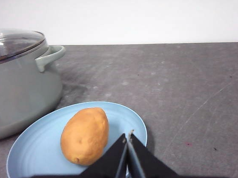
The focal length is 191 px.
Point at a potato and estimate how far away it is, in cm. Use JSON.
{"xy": [84, 135], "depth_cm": 24.7}
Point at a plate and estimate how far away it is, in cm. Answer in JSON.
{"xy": [39, 144], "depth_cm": 30.8}
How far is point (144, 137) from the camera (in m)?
0.29
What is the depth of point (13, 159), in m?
0.27
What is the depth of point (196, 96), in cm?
40.2
